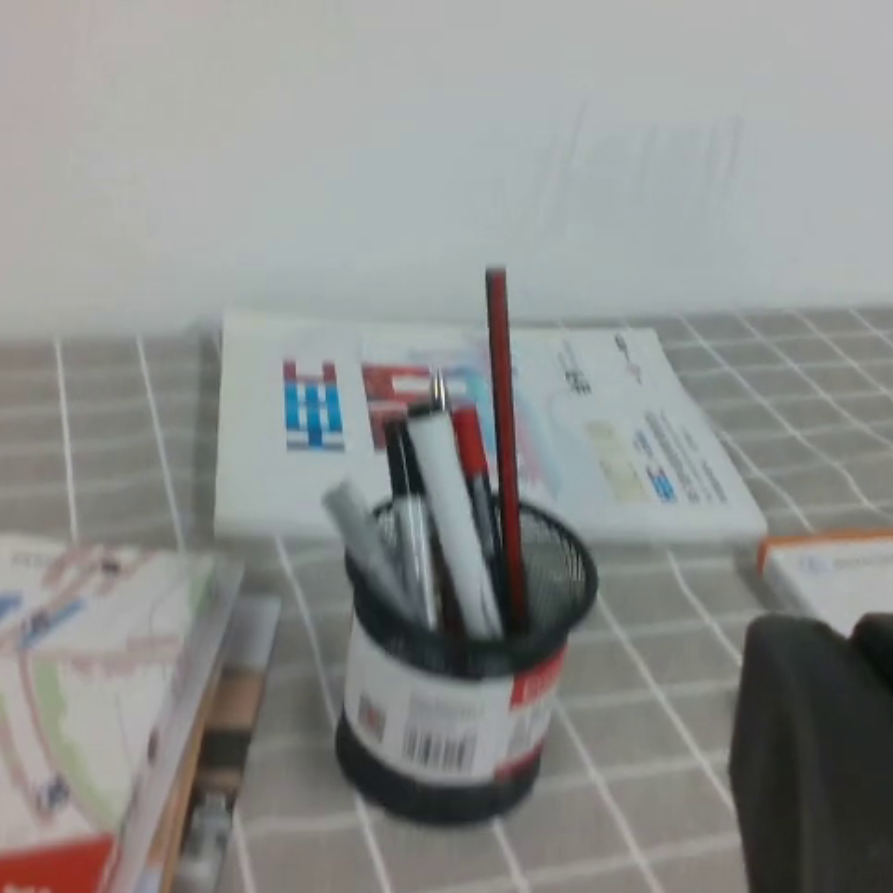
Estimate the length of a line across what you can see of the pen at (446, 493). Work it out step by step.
Real size ≈ 8.3 cm
Edge pixels: (424, 405), (482, 636)
Size in pixels = sqrt((482 - 424)^2 + (636 - 405)^2) = 238 px
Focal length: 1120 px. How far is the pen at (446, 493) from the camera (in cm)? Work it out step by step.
Distance = focal length * real size / size in pixels = 1120 * 8.3 / 238 = 39.1 cm
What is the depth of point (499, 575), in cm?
40.3
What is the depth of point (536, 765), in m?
0.43
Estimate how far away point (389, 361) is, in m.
0.68
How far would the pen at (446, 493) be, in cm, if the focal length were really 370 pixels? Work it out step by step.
Distance = focal length * real size / size in pixels = 370 * 8.3 / 238 = 12.9 cm
